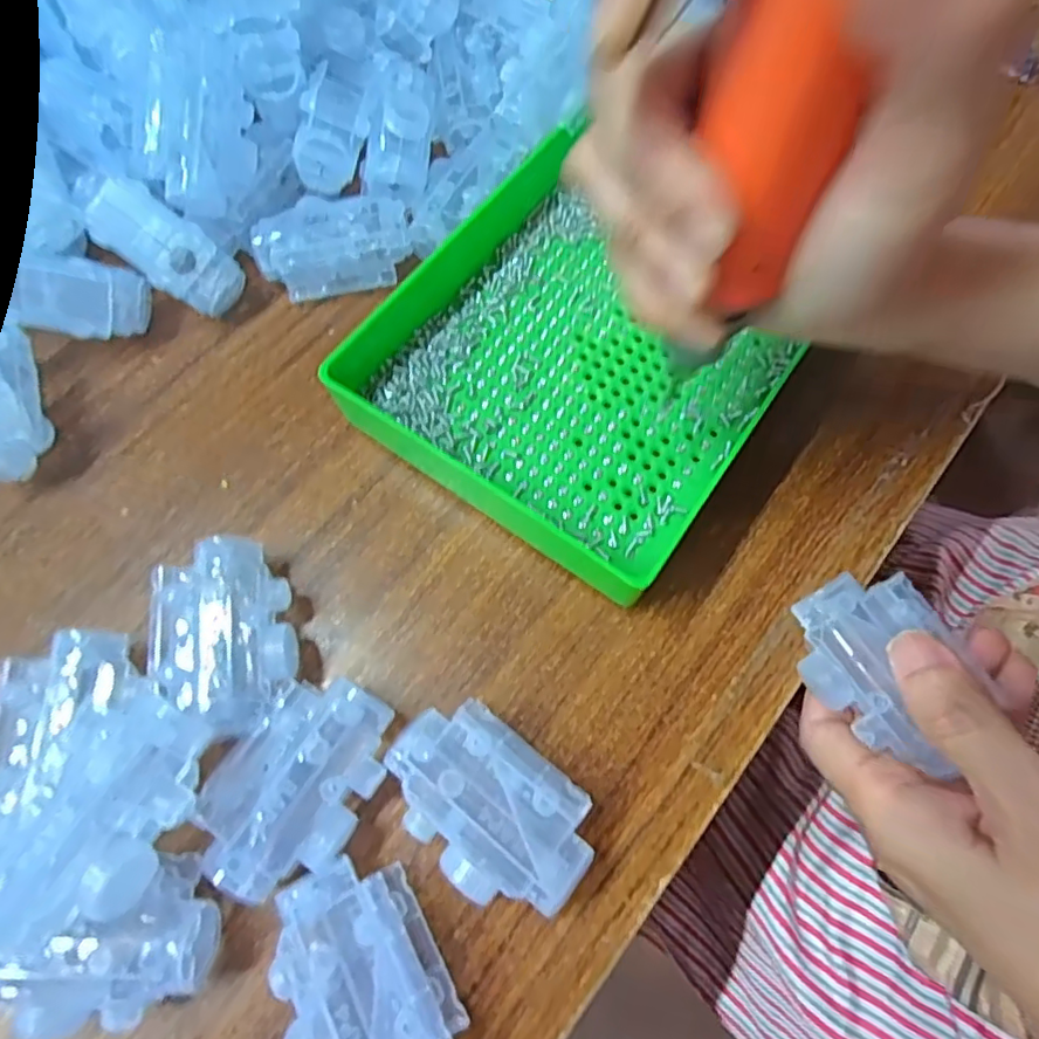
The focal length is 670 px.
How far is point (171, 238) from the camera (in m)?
0.277
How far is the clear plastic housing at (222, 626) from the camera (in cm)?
23.8
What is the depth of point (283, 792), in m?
0.207
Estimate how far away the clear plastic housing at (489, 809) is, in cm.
21.8
